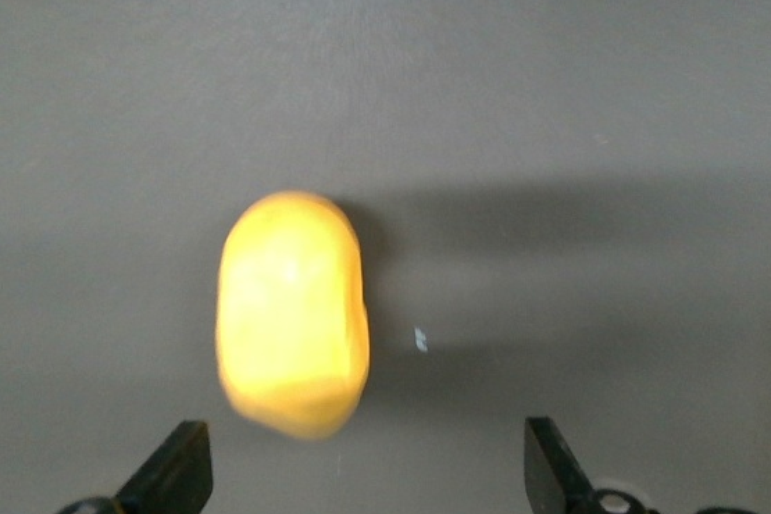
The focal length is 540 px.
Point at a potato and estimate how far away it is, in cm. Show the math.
Position in the image: (291, 314)
Opposite edges: (216, 315), (367, 315)
Size in pixels = 367 - 216 = 151 px
Physical size ≈ 5.5 cm
Depth = focal length * physical size / size in pixels = 540 * 5.5 / 151 = 19.7 cm
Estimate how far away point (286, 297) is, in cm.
18.5
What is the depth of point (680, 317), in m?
0.236
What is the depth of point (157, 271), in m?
0.234
